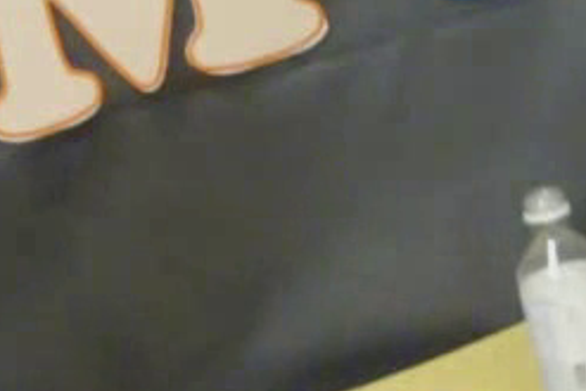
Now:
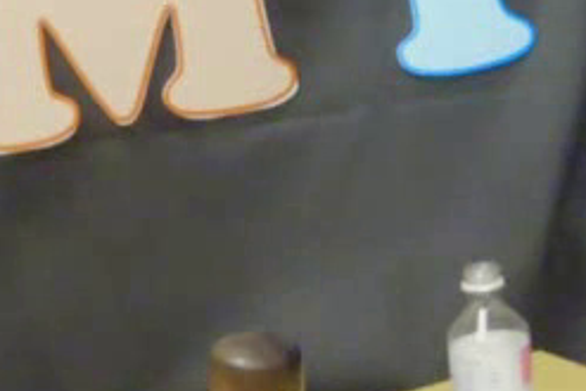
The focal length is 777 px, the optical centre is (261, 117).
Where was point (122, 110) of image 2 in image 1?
[145, 76]
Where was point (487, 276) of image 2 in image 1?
[550, 203]
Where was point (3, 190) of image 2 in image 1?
[37, 177]
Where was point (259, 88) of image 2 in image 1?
[287, 33]
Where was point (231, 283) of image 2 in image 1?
[292, 241]
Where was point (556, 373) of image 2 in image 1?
out of view
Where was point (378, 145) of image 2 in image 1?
[423, 76]
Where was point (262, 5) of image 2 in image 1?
out of view
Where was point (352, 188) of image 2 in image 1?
[404, 127]
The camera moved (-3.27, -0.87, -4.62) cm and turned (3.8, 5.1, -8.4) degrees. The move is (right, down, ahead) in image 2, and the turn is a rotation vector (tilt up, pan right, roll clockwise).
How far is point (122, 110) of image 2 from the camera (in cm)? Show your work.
Match in image 1: (145, 76)
Lens distortion: too large to triangulate
Depth ≈ 83.7 cm
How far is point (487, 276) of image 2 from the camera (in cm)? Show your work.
Match in image 1: (550, 203)
Lens distortion: too large to triangulate
Depth ≈ 56.5 cm
